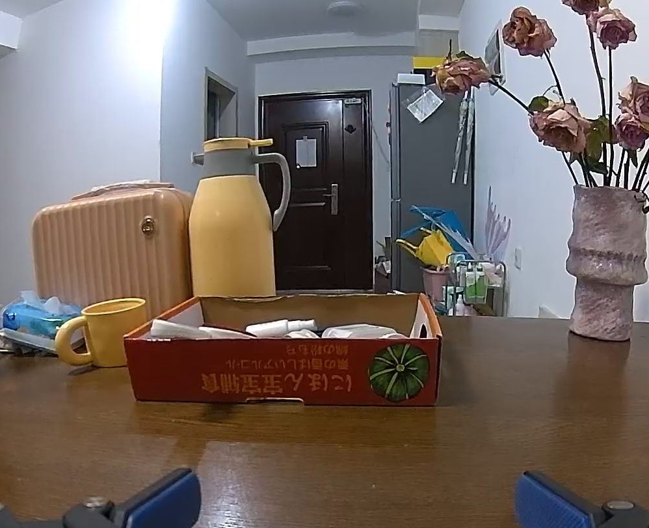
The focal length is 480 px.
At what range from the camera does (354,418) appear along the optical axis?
43.0 centimetres

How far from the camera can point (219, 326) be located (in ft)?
2.28

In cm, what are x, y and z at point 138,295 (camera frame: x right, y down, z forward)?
(-30.7, 4.2, 76.1)

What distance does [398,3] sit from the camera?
3.71 m

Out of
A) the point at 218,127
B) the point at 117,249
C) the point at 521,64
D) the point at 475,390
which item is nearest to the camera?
the point at 475,390

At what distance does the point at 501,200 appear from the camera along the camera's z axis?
2.32 meters

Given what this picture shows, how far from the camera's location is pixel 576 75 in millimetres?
1254

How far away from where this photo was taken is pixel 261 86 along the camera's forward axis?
4894mm

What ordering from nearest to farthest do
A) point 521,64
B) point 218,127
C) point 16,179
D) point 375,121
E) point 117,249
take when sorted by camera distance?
1. point 117,249
2. point 521,64
3. point 16,179
4. point 218,127
5. point 375,121

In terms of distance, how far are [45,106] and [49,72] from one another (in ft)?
0.86

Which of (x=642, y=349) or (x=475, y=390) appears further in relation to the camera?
(x=642, y=349)

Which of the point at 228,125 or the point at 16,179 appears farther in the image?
the point at 228,125

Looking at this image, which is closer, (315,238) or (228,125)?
(228,125)

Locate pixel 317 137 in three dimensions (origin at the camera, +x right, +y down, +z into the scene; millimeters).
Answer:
(-88, -1298, 4855)

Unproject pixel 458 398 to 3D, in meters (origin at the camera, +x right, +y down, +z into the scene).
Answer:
(0.136, 0.134, 0.465)

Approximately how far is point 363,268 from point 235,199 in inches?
166.25

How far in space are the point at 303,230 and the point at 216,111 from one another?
4.928 ft

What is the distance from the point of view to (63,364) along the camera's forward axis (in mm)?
626

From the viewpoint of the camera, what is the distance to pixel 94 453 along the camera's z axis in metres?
0.37

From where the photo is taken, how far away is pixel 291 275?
16.545 feet

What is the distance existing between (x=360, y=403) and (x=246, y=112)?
464.1 centimetres

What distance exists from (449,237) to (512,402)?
93.64 inches
